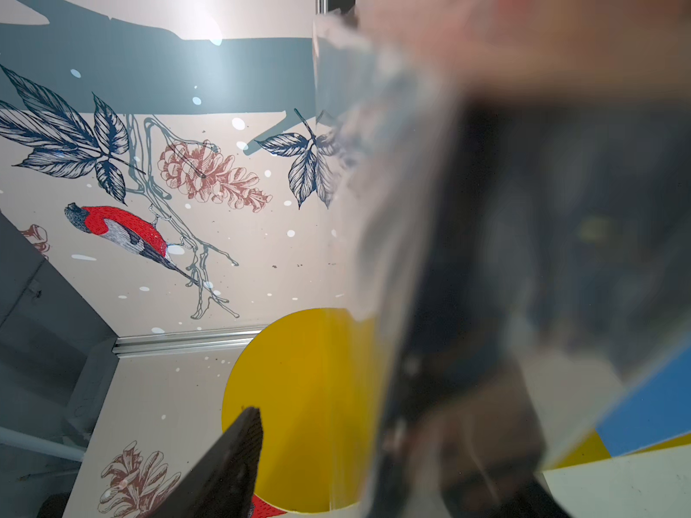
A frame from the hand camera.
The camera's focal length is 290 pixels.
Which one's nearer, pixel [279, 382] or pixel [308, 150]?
It's pixel [279, 382].
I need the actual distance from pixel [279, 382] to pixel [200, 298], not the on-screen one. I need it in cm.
They're about 44.9 cm apart.
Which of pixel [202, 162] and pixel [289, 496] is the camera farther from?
Pixel [202, 162] sits farther back.
